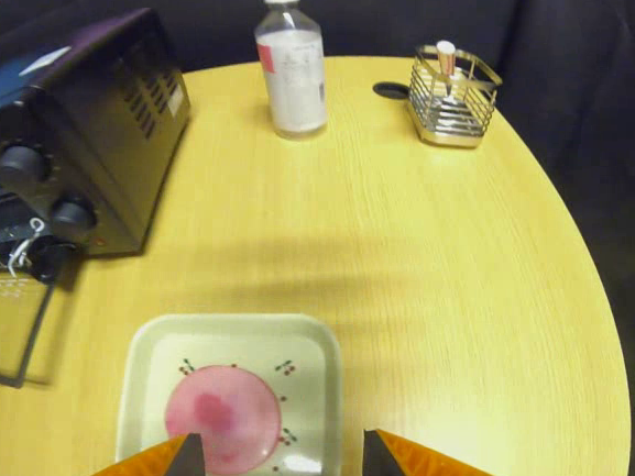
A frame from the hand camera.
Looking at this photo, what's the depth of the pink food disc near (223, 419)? 0.201 m.
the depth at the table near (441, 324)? 0.237 m.
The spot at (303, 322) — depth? 0.238 m.
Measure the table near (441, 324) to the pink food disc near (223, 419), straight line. 0.167 m.
